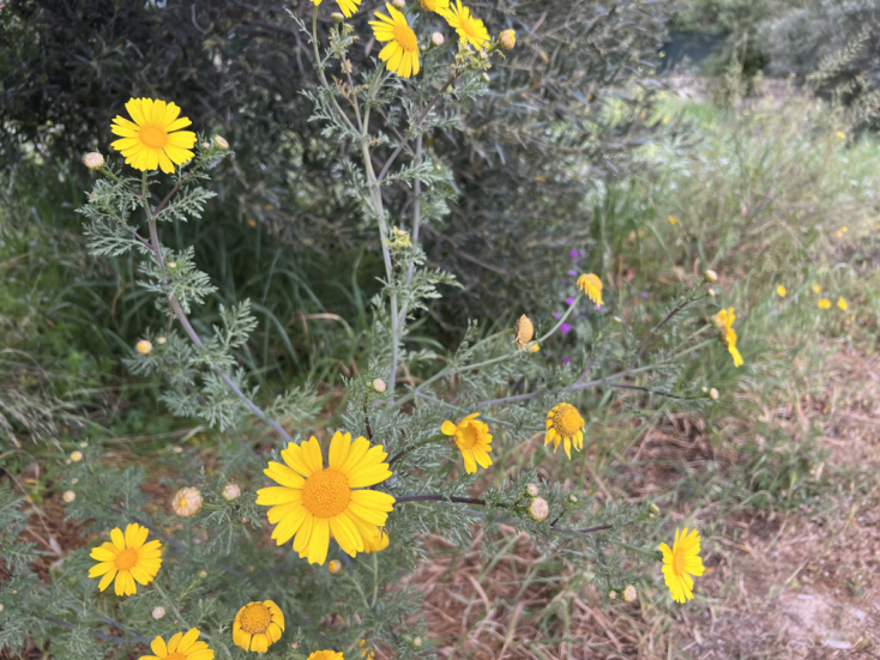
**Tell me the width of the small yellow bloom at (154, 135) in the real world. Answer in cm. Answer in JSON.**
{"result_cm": 5}

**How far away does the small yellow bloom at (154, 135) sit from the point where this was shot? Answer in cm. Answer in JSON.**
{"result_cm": 40}

